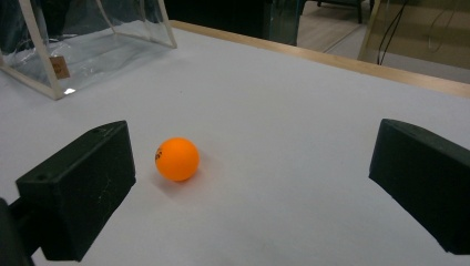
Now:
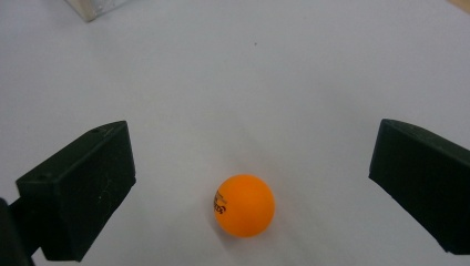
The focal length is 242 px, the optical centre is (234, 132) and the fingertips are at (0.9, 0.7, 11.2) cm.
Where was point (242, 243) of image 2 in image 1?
[182, 193]
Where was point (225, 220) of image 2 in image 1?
[162, 161]
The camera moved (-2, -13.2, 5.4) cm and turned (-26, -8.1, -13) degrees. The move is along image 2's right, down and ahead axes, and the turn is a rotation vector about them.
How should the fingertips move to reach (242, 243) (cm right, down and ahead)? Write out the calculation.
Match in image 1: (182, 193)
Lens distortion: small
With the camera's turn undone = (182, 193) rotated by (26, 8.1, 13) degrees = (218, 73)
Shift in y = 73 − 243 = -170 px
Pixels from centre = 73 − 132 = -59 px
Depth = (focal length × move down − pixels from centre × move ahead) ÷ shift = (242 × (-13.2) − (-59) × 5.4) ÷ (-170) = (-3194.4 − (-318.6)) ÷ (-170) = -2875.8 ÷ (-170) = 16.9 cm
Right of the camera = (x − centre x) × depth ÷ focal length = (242 − 234) × 16.9 ÷ 242 = 0.6 cm
Down from the camera = (y − centre y) × depth ÷ focal length = (243 − 132) × 16.9 ÷ 242 = 7.8 cm
From the fingertips = (right, down, depth) − fingertips = (0.6, 7.8, 16.9) − (0.9, 0.7, 11.2) = (-0.3, 7.1, 5.7) cm
Between the fingers? no
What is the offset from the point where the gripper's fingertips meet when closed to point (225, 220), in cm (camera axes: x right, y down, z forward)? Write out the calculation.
Match in image 1: (162, 161)
Lens distortion: small
With the camera's turn undone = (162, 161) rotated by (26, 8.1, 13) degrees = (203, 35)
Shift in y = 35 − 220 = -185 px
Pixels from centre = 35 − 132 = -97 px
Depth = (focal length × move down − pixels from centre × move ahead) ÷ shift = (242 × (-13.2) − (-97) × 5.4) ÷ (-185) = (-3194.4 − (-523.8)) ÷ (-185) = -2670.6 ÷ (-185) = 14.4 cm
Right of the camera = (x − centre x) × depth ÷ focal length = (225 − 234) × 14.4 ÷ 242 = -0.5 cm
Down from the camera = (y − centre y) × depth ÷ focal length = (220 − 132) × 14.4 ÷ 242 = 5.2 cm
From the fingertips = (right, down, depth) − fingertips = (-0.5, 5.2, 14.4) − (0.9, 0.7, 11.2) = (-1.4, 4.5, 3.2) cm
Between the fingers? no
